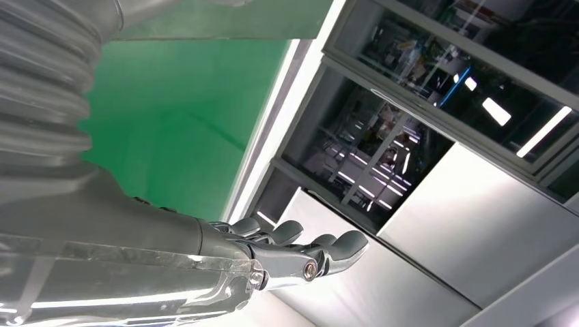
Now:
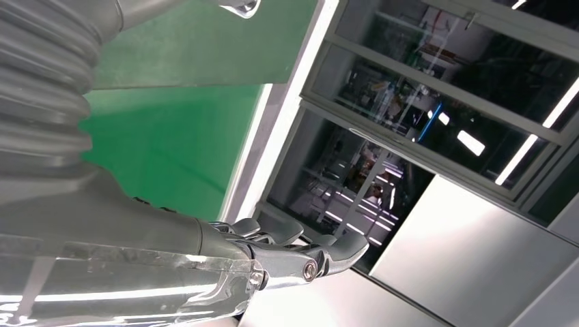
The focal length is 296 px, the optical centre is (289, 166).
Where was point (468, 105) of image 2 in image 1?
[500, 70]
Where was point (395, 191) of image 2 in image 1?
[410, 156]
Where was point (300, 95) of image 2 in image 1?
[322, 50]
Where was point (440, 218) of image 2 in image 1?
[453, 186]
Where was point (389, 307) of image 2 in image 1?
[391, 266]
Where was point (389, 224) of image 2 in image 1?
[401, 189]
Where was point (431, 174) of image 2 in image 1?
[451, 142]
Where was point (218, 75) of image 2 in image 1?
[250, 28]
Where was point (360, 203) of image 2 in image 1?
[374, 166]
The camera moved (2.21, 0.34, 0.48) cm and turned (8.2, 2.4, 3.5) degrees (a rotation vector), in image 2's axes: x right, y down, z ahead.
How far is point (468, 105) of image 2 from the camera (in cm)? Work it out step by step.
In image 1: (500, 70)
Lens distortion: small
Corrected for the turn = (500, 70) rotated by (-8.2, -2.4, -3.5) degrees = (470, 106)
Shift in x = 470 − 468 = 2 px, too small to triangulate
Depth by eye ≈ 239.0 cm
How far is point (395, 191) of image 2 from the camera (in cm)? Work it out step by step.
In image 1: (410, 156)
Lens distortion: small
Corrected for the turn = (410, 156) rotated by (-8.2, -2.4, -3.5) degrees = (397, 191)
Shift in x = 397 − 395 = 2 px, too small to triangulate
Depth by eye ≈ 275.1 cm
